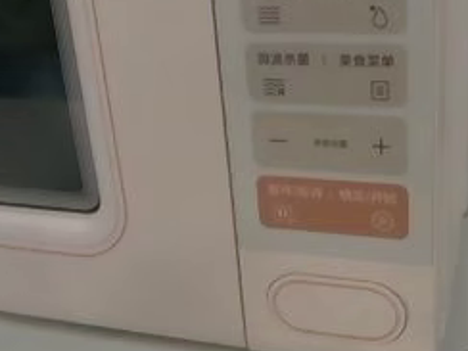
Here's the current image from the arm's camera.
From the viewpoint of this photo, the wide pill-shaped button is 30.6 centimeters away.
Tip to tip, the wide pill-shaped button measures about 5.7 centimeters.
